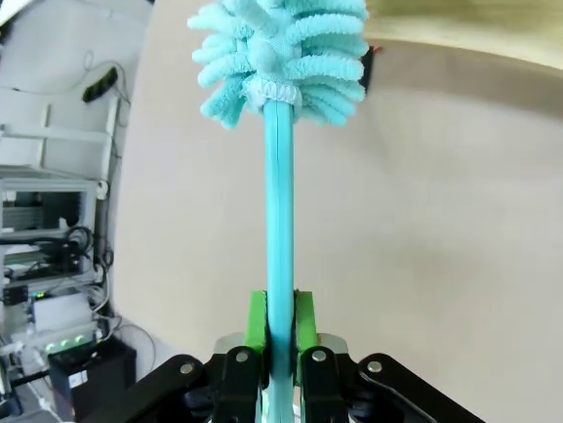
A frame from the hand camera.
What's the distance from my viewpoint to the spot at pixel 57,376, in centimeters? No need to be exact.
about 148 cm
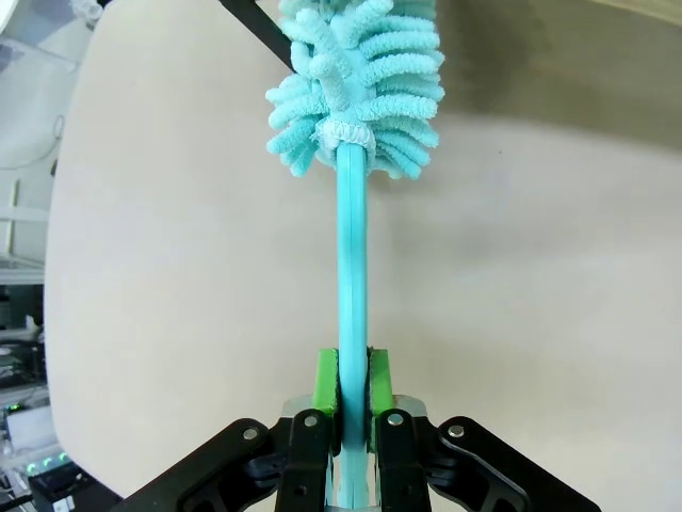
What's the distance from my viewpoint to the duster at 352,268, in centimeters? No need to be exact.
about 12 cm
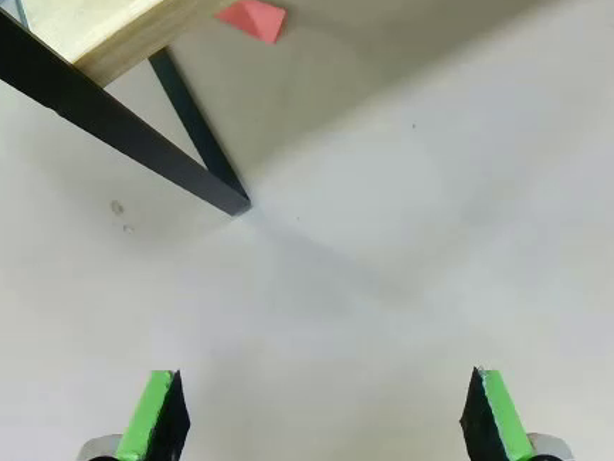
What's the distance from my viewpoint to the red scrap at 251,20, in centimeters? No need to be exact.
about 27 cm
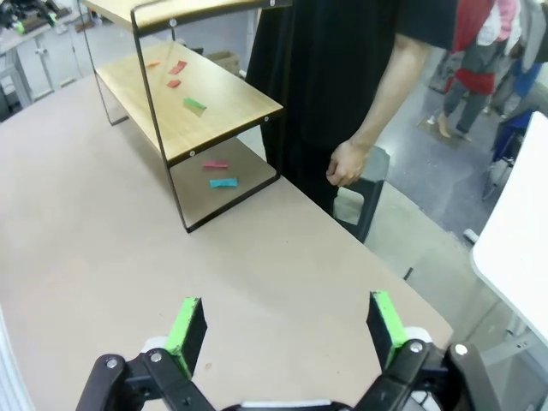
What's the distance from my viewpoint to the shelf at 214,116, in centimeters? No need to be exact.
about 44 cm
